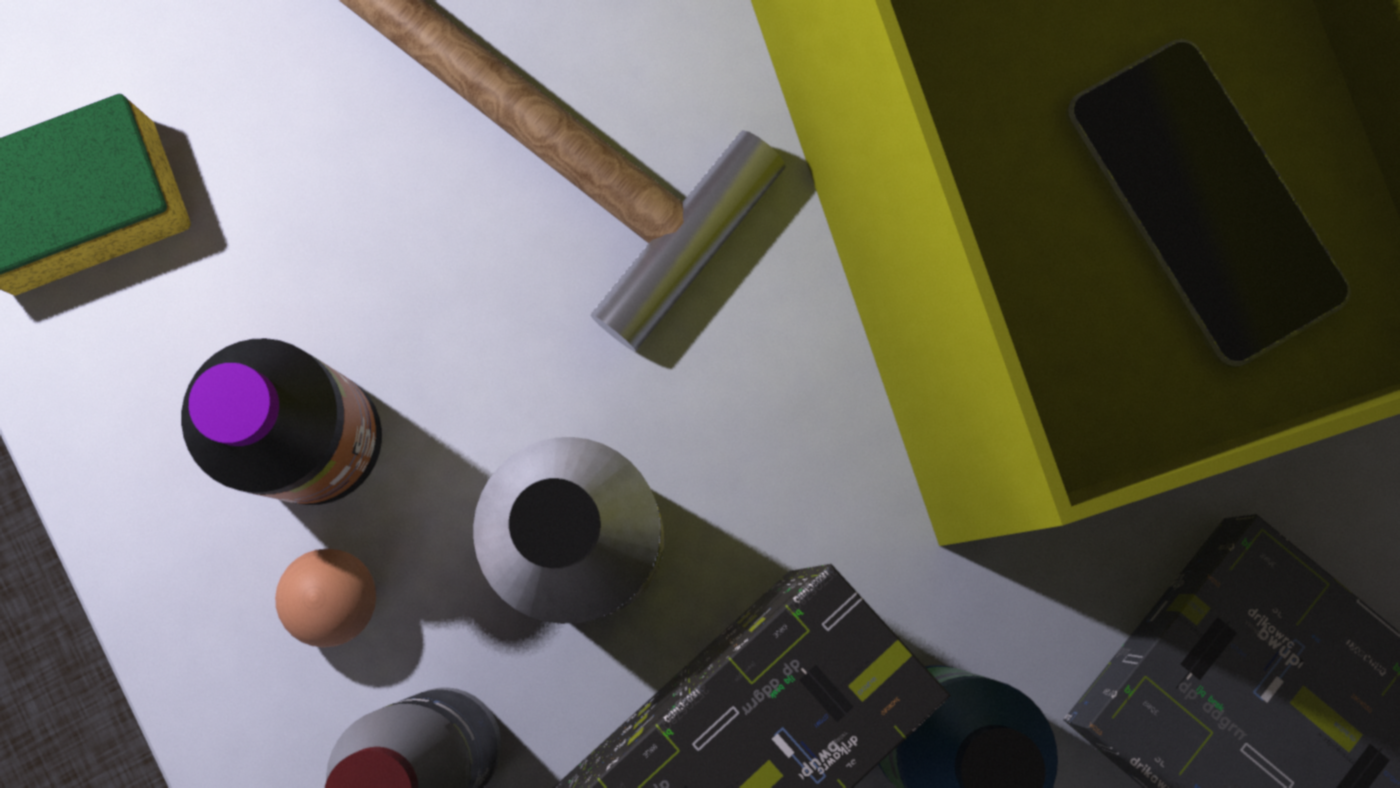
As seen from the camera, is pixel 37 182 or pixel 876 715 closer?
pixel 876 715

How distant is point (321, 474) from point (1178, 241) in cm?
39.7

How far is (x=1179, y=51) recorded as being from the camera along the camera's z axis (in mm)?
689

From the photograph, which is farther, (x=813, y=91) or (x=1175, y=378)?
(x=1175, y=378)

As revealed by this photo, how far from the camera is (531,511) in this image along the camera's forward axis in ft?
1.60

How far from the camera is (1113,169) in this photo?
681 mm

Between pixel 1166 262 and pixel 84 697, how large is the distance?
1222 mm

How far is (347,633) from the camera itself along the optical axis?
0.63 m

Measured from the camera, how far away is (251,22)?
2.289 feet

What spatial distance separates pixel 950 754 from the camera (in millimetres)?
541

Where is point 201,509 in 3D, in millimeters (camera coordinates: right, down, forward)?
(-226, 52, 667)

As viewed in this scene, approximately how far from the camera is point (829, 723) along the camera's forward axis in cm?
46.9

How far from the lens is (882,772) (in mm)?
655

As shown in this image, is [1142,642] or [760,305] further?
[760,305]

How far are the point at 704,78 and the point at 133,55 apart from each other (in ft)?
0.89

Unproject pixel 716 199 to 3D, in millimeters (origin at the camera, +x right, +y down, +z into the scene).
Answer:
(7, -88, 662)

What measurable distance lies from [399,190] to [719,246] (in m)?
0.15
